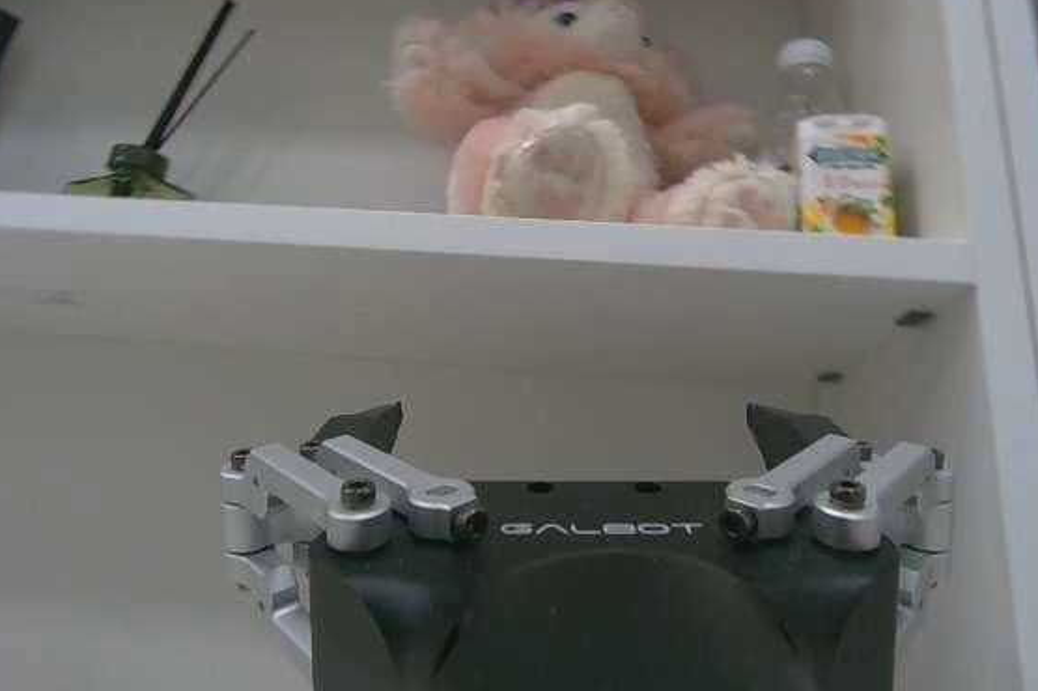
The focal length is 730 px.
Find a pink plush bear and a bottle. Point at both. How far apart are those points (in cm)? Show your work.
Pink plush bear: pixel (568, 114), depth ≈ 31.3 cm
Bottle: pixel (803, 58), depth ≈ 43.8 cm
Gap across the image ≈ 15.8 cm
Depth gap = 43.8 - 31.3 = 12.5 cm
Distance = sqrt(gap across the image^2 + depth gap^2) = sqrt(15.8^2 + 12.5^2) = 20.1 cm
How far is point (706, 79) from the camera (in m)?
0.57
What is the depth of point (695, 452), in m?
0.48
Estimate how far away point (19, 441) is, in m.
0.53
